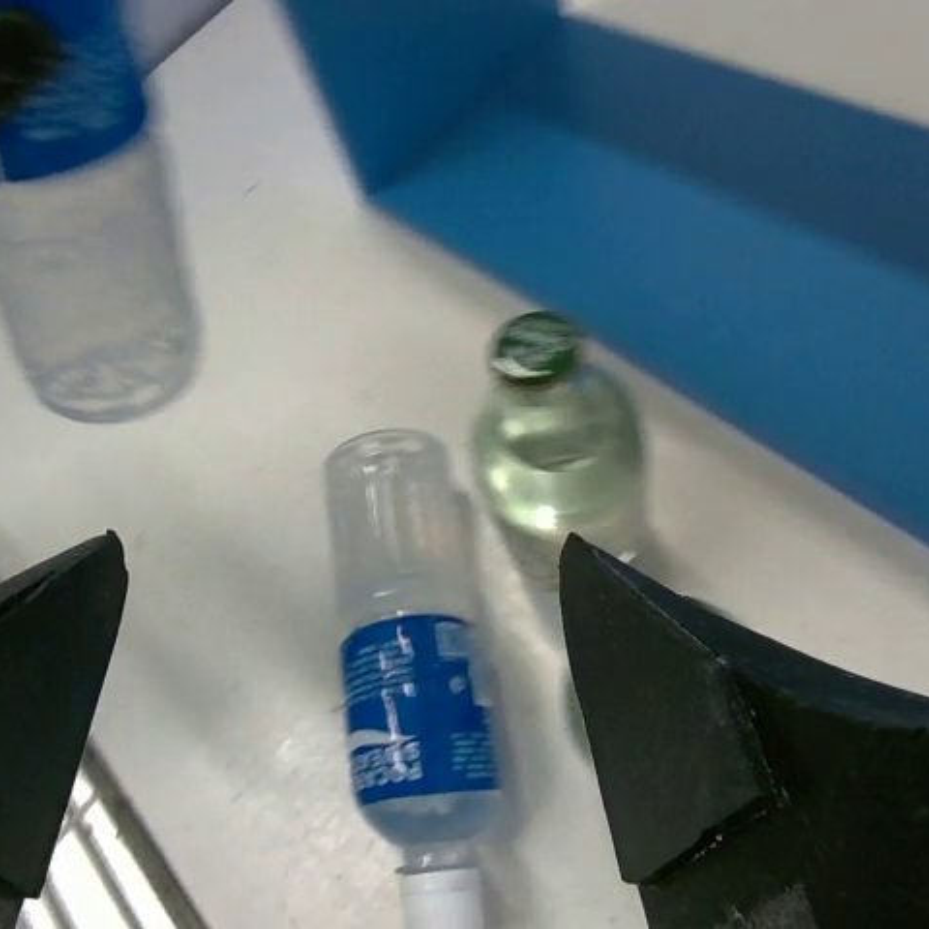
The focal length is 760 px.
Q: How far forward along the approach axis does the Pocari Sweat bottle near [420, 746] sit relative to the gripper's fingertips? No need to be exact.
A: 2 centimetres.
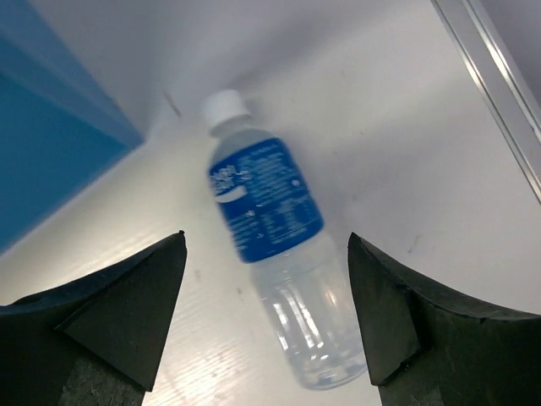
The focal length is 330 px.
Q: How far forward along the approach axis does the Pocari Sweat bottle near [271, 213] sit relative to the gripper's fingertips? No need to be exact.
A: 5 centimetres.
